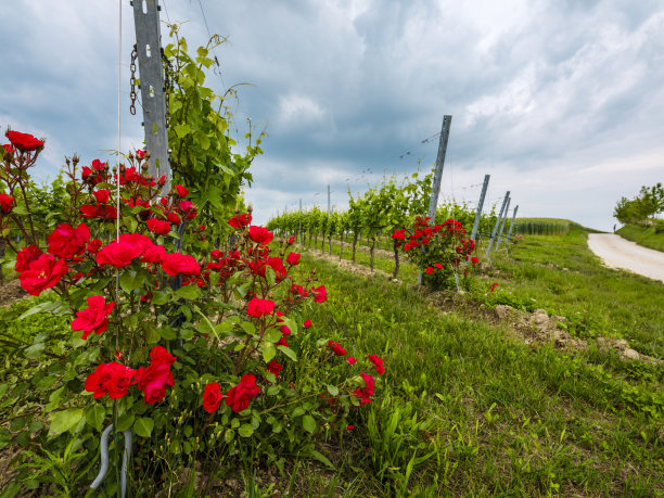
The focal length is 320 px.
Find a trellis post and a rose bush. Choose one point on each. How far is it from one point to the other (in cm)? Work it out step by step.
Trellis post: at (437, 178), depth ≈ 368.2 cm
Rose bush: at (438, 252), depth ≈ 350.1 cm
Gap in the image plane ≈ 85.3 cm
Depth gap = 368.2 - 350.1 = 18.1 cm
Straight-line distance = √(gap in the image plane² + depth gap²) = √(85.3² + 18.1²) = 87.2 cm
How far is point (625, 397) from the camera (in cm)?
180.1
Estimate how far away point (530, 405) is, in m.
1.746
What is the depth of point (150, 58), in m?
1.615
